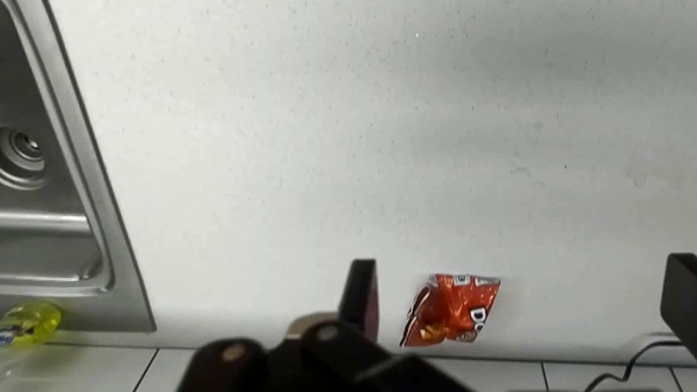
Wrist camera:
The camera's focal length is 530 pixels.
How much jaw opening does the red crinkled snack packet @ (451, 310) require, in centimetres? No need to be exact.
11
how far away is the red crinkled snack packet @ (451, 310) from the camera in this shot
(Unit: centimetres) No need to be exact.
72
